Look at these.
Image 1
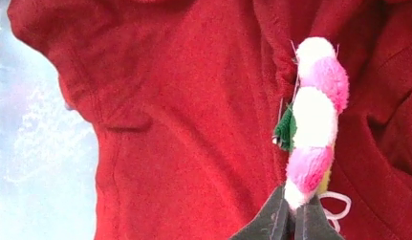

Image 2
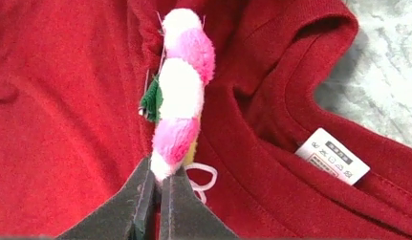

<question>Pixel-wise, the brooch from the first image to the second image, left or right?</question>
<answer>left</answer>
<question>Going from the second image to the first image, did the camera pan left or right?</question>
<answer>left</answer>
